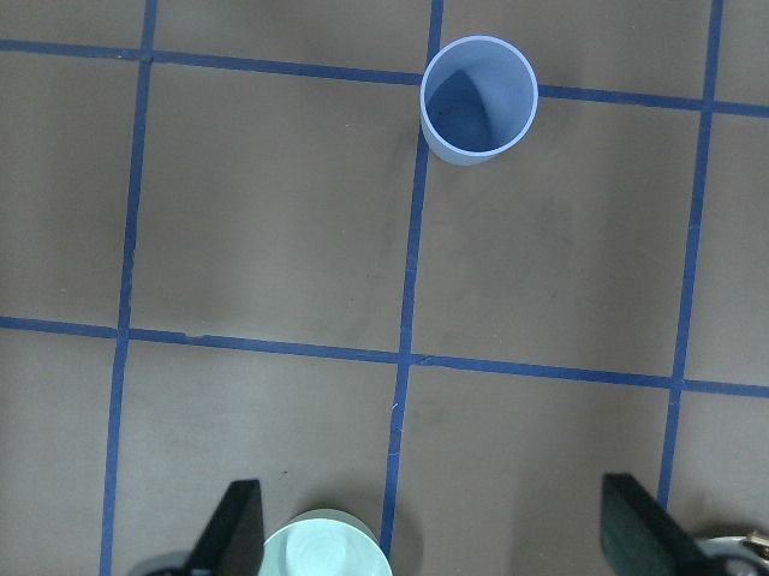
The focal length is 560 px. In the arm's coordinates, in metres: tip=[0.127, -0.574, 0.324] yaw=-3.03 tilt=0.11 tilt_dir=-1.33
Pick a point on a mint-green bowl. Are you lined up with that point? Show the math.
Mint-green bowl: pixel (322, 547)
Going straight down, the gripper lands at: (408, 361)
Offset right in the picture ≈ -0.079 m
Offset up in the picture ≈ -0.162 m
Picture right, in the arm's axes = (cos(yaw), sin(yaw)) = (cos(-3.03), sin(-3.03)) = (-0.994, -0.111)
Picture up, in the arm's axes = (-sin(yaw), cos(yaw)) = (0.111, -0.994)
Move = offset right × picture right + offset up × picture up = -0.079 × (-0.994, -0.111) + (-0.162) × (0.111, -0.994) = (0.061, 0.170) m
Target = tip + move = (0.127, -0.574) + (0.061, 0.170) = (0.188, -0.404) m
Distance to move = √(0.061² + 0.170²) = 0.181 m
Lined up (within 0.02 m)? 0.181 ≥ 0.02, so no
